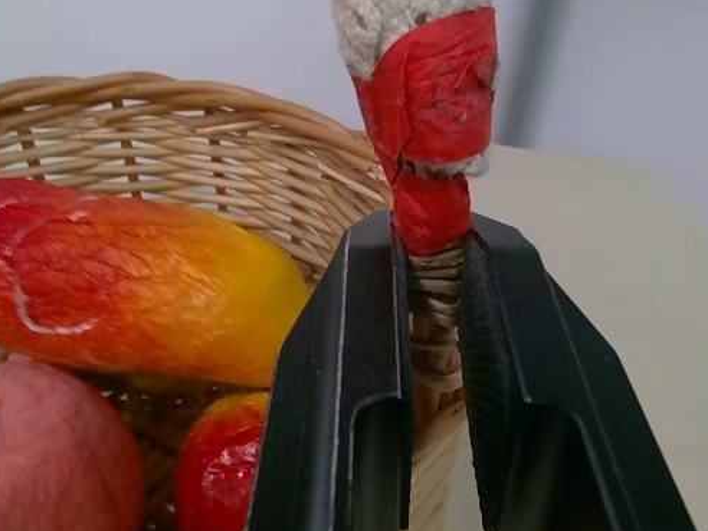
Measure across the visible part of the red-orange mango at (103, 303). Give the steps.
Physical span: about 4.8 cm
Opposite edges: (92, 369), (121, 198)
Span in pixels = sqrt((121 - 92)^2 + (369 - 198)^2) = 173 px
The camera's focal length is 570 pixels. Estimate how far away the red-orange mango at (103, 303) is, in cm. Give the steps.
Depth = focal length * physical span / span in pixels = 570 * 4.8 / 173 = 15.8 cm
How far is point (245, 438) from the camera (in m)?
0.147
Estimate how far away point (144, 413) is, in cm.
19.1
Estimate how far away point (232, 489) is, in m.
0.136
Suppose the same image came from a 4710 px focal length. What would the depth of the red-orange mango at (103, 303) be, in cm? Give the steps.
Depth = focal length * physical span / span in pixels = 4710 * 4.8 / 173 = 130.7 cm
